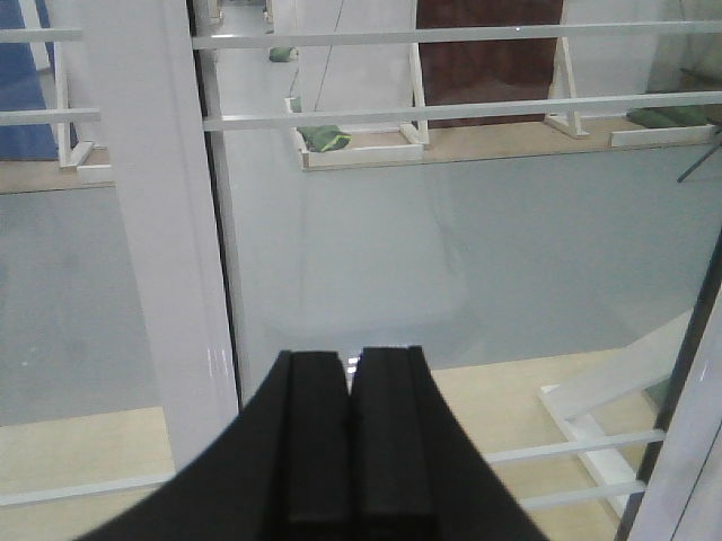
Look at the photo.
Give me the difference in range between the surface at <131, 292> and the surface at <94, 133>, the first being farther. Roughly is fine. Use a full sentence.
The additional distance from the camera to the surface at <131, 292>, beyond the surface at <94, 133>, is 0.08 meters.
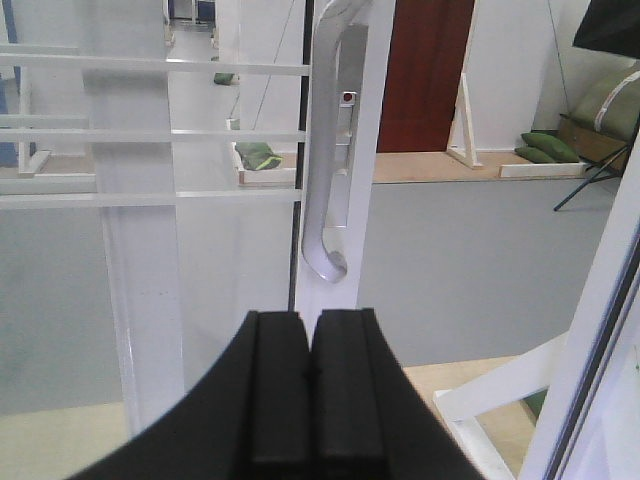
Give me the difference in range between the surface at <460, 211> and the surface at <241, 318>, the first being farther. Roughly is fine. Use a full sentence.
The additional distance from the camera to the surface at <460, 211>, beyond the surface at <241, 318>, is 1.95 meters.
